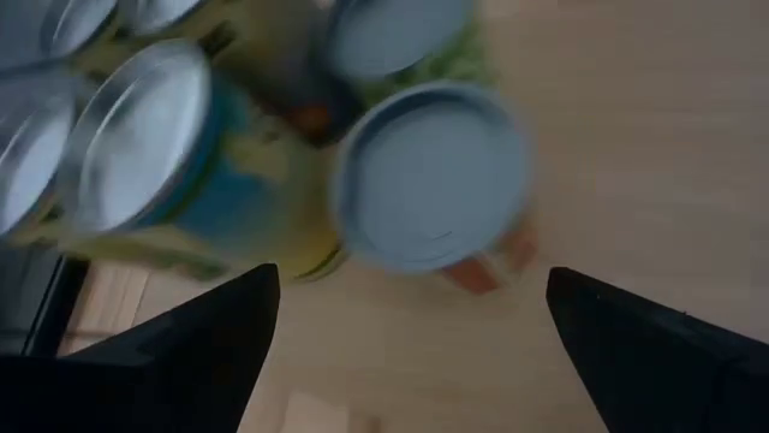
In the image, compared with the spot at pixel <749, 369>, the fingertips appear higher.
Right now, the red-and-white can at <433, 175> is 3.8 cm from the gripper tips.
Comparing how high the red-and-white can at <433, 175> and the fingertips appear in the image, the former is higher.
